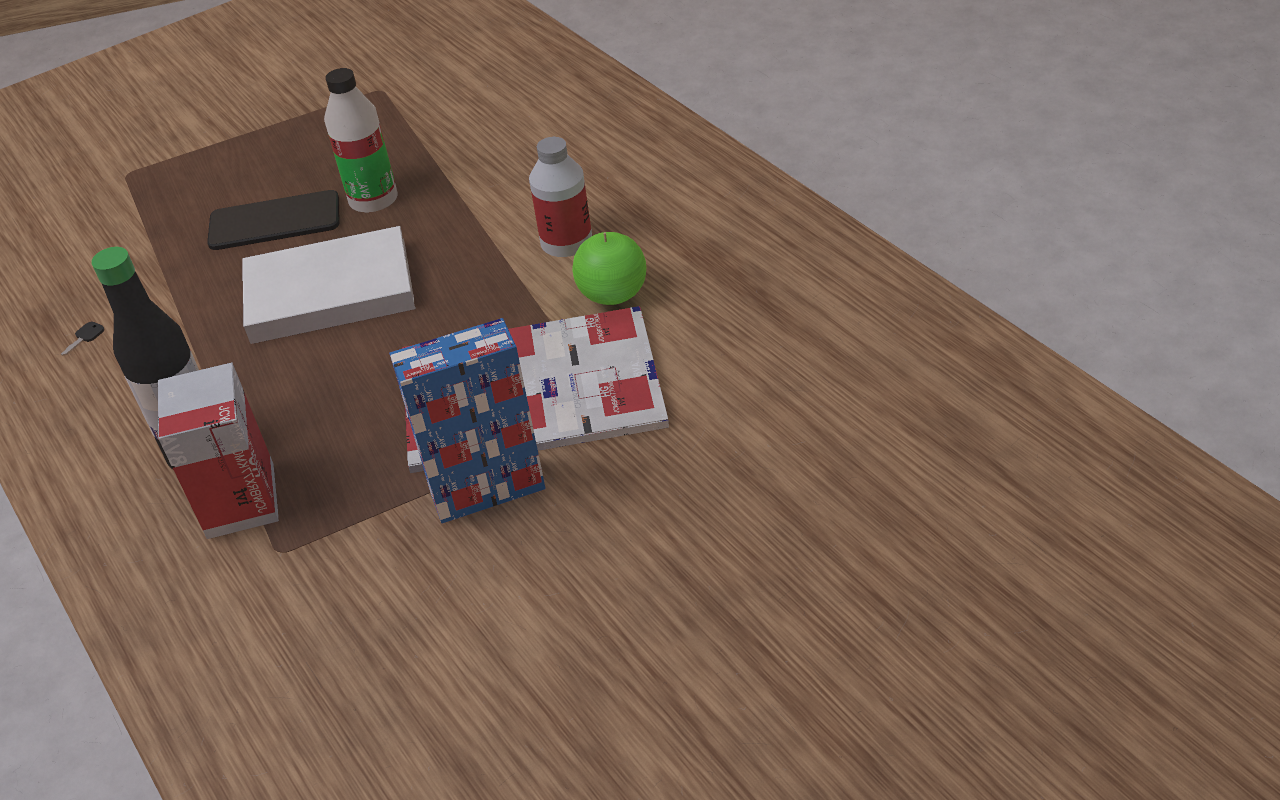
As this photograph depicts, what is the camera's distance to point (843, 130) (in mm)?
2807

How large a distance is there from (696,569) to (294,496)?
376 mm

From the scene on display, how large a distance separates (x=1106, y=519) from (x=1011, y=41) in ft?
6.890

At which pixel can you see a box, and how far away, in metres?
(470,418), 1.128 metres

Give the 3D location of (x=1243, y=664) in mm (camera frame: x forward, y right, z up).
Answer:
(1026, 453, -199)

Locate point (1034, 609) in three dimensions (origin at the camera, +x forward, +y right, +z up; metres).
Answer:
(1.078, 0.311, -0.165)

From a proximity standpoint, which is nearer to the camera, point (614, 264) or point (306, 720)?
point (306, 720)

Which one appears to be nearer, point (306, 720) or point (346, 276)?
point (306, 720)

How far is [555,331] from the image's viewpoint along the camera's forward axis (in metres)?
1.349

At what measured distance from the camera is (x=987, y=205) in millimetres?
2588

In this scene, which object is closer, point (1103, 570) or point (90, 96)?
point (1103, 570)

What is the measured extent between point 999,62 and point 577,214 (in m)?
1.812

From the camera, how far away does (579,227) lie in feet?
4.698

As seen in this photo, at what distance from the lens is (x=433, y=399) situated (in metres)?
1.100

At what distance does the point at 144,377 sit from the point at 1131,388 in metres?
1.600

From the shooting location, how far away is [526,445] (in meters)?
1.171

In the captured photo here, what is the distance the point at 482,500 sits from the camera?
3.923ft

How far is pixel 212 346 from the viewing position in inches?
54.95
